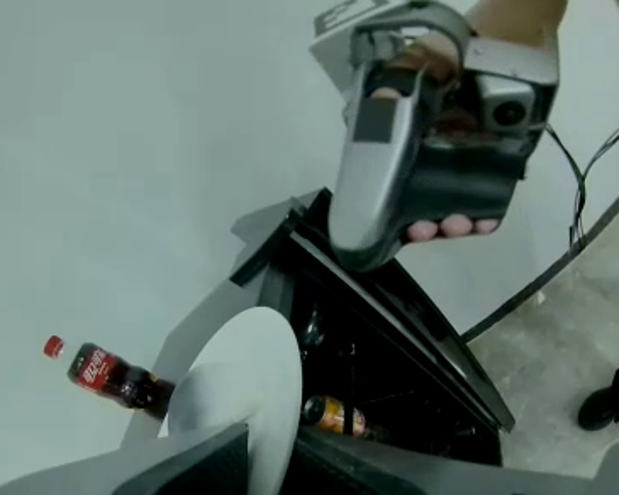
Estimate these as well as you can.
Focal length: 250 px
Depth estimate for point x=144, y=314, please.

424 mm

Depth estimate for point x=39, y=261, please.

322 mm

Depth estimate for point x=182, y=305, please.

504 mm

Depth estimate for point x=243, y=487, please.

71 mm

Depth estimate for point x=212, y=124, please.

507 mm

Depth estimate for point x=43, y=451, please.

143 mm

